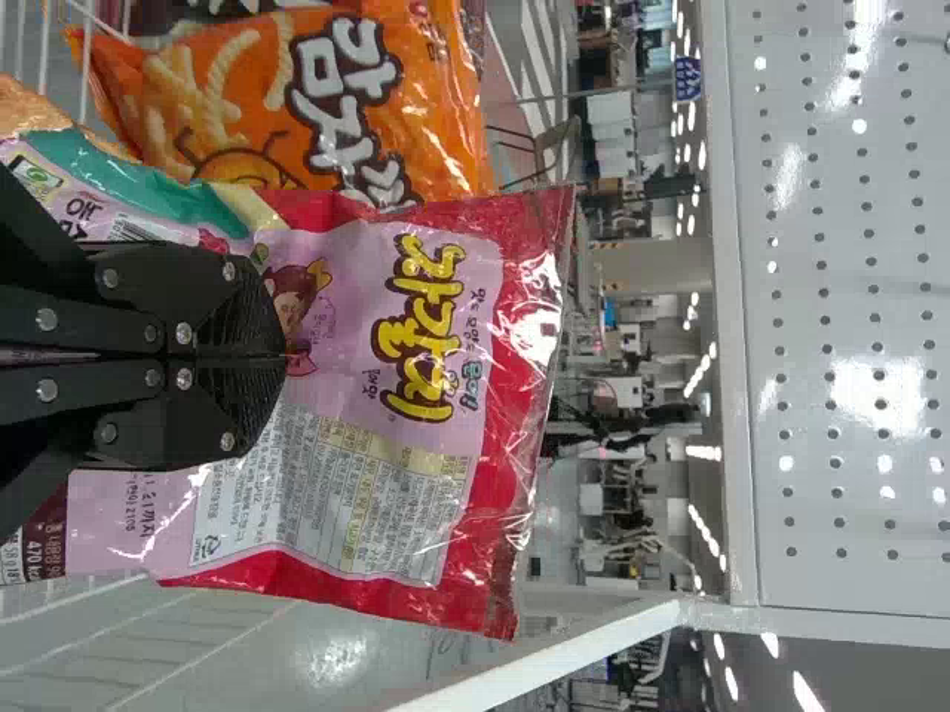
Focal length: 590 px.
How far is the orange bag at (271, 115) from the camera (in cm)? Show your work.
Physical size ≈ 21.9 cm
Edge pixels: (117, 136), (478, 89)
Apparent size = √((478 − 117)² + (136 − 89)²) = 364 px
Depth = focal length × physical size / apparent size = 590 × 21.9 / 364 = 35.5 cm
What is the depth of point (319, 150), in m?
0.347
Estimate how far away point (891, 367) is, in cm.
31.0
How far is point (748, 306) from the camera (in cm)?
33.2
